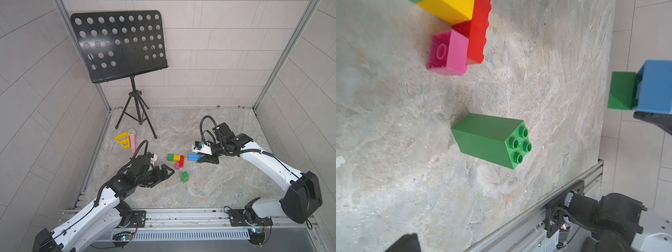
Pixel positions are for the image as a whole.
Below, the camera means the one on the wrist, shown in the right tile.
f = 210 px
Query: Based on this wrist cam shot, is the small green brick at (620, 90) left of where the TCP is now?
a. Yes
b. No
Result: b. No
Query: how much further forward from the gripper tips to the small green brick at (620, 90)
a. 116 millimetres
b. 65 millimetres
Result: a. 116 millimetres
